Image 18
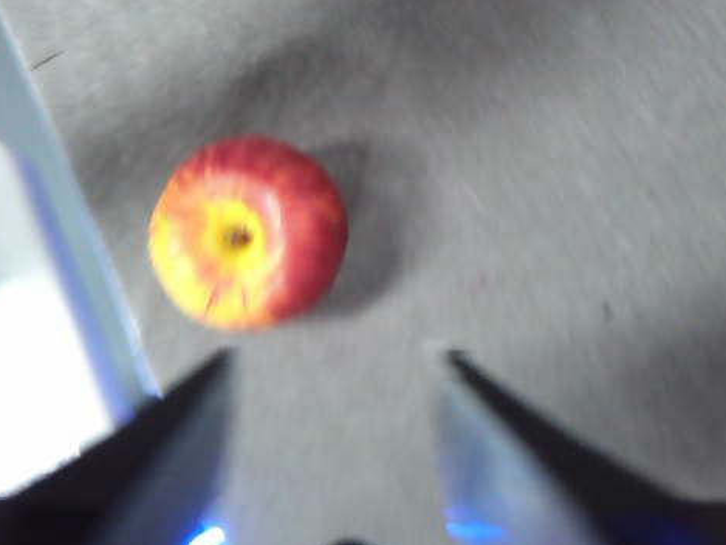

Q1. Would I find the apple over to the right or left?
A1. left

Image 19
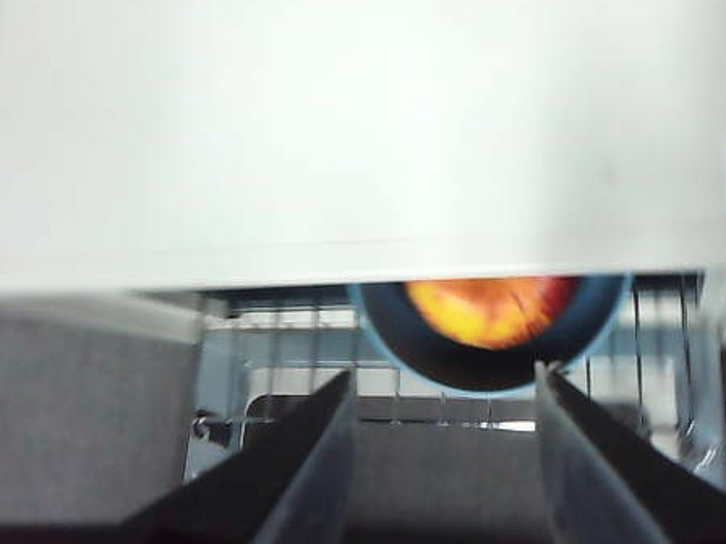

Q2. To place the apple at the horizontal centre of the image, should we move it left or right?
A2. left

